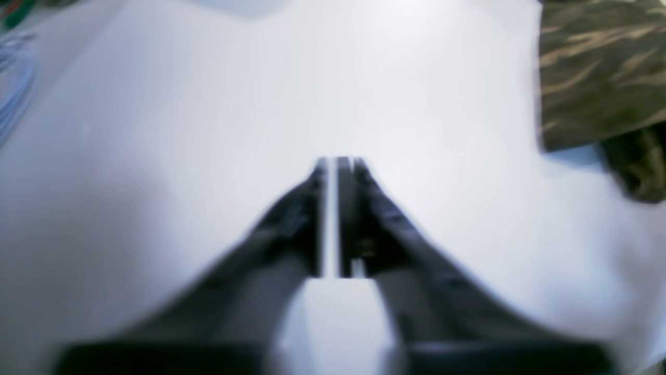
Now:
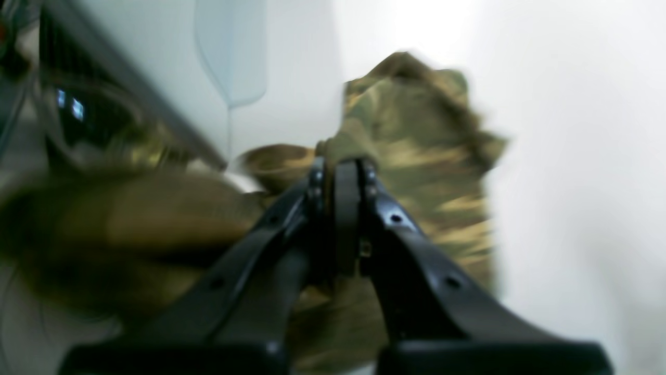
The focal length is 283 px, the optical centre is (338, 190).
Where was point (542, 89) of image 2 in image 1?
out of view
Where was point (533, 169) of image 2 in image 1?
[478, 15]
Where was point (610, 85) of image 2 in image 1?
out of view
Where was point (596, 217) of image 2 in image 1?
[530, 65]
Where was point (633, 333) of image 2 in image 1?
[543, 167]
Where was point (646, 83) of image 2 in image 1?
out of view
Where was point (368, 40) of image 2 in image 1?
out of view
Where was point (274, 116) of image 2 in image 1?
out of view
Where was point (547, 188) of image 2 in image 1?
[488, 34]
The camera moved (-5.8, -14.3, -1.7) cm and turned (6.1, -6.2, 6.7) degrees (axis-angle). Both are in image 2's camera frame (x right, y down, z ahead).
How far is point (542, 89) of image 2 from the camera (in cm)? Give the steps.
Same point in image 1: out of view, so can't triangulate
Depth by eye ≈ 33.1 cm
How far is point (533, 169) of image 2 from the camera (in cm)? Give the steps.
Same point in image 1: (478, 15)
Lens distortion: small
Corrected for the turn = (478, 15) rotated by (-6.1, 6.2, -6.7) degrees = (488, 30)
Shift in y = 30 - 169 = -139 px
Pixels from centre = 30 - 190 = -160 px
Depth = (focal length * move down - pixels from centre * move ahead) / shift = (283 * (-14.3) - (-160) * (-1.7)) / (-139) = (-4046.9 - 272) / (-139) = -4318.9 / (-139) = 31.1 cm
